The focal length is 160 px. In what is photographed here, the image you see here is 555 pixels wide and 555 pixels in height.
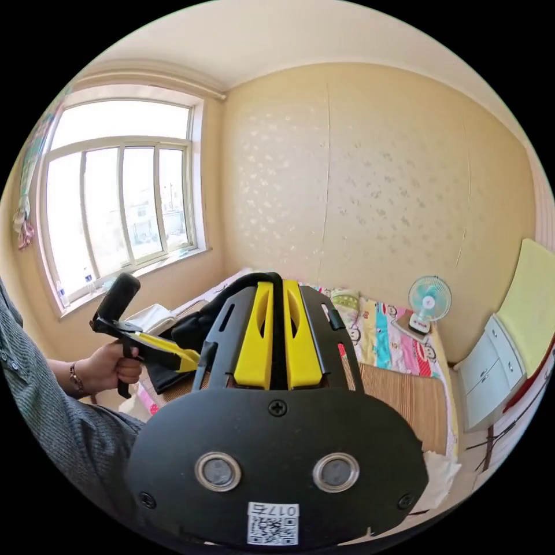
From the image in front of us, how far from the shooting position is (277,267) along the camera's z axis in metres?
2.120

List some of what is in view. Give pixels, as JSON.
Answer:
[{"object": "black pants", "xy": [194, 330]}]

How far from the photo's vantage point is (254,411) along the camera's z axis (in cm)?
4.4
